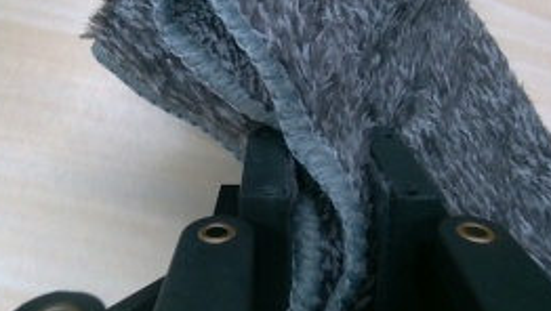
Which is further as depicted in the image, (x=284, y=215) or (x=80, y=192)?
(x=80, y=192)

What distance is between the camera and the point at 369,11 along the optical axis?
0.104m

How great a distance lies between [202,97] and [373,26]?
4.2 centimetres

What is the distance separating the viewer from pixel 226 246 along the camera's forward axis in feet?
0.219

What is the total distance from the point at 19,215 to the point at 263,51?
92 mm

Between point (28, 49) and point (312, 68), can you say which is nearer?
point (312, 68)

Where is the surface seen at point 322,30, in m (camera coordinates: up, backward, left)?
(0.027, -0.095, -0.010)

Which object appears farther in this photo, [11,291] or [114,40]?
[11,291]

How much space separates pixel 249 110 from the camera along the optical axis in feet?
0.300

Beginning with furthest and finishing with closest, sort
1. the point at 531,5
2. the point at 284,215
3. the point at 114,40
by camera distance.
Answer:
the point at 531,5 → the point at 114,40 → the point at 284,215

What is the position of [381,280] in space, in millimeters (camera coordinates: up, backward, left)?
(-21, -78, -18)

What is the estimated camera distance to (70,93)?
0.147 metres

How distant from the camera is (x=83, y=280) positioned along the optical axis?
0.412ft

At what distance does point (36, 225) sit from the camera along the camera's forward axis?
0.427 ft

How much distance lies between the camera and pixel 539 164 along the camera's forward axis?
123 millimetres

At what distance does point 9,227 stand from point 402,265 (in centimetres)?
10.9

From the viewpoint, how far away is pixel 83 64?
151mm

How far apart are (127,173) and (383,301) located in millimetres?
88

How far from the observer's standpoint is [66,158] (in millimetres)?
138

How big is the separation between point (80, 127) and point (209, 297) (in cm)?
10.3

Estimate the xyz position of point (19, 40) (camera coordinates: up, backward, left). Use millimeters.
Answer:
(39, -153, 87)

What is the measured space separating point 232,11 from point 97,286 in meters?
0.084

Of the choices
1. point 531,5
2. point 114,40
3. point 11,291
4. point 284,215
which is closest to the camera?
point 284,215
